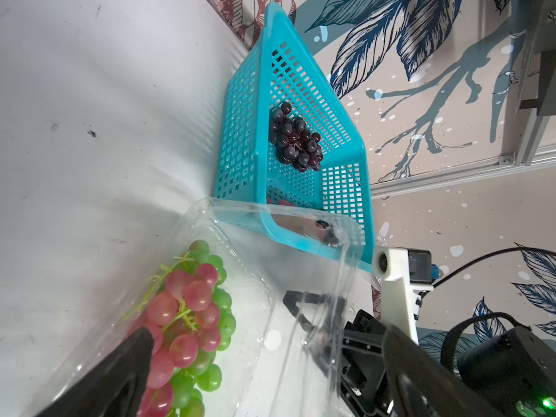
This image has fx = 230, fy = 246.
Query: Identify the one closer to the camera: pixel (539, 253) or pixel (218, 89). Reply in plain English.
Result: pixel (218, 89)
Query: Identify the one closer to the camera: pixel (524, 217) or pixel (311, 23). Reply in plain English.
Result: pixel (311, 23)
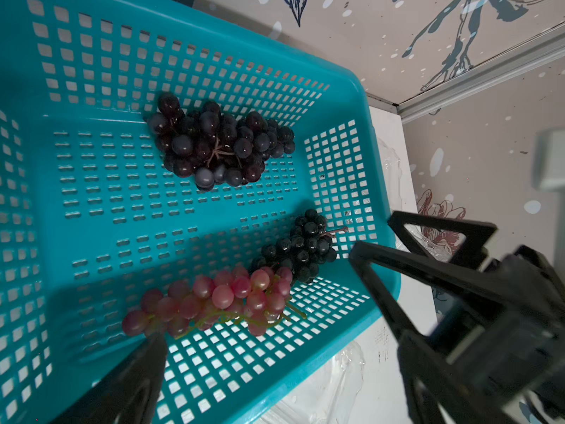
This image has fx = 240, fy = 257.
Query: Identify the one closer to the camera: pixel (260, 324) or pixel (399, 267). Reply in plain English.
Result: pixel (399, 267)
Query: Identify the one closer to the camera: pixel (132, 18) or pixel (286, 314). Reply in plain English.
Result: pixel (132, 18)
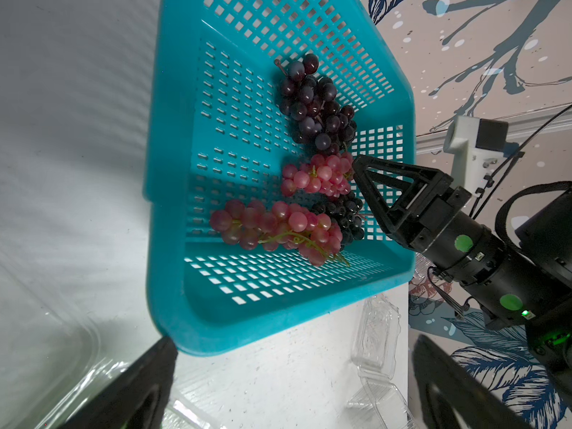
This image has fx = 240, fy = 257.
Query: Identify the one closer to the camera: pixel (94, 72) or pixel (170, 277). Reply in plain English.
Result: pixel (170, 277)
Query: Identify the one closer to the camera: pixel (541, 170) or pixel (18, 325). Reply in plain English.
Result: pixel (18, 325)
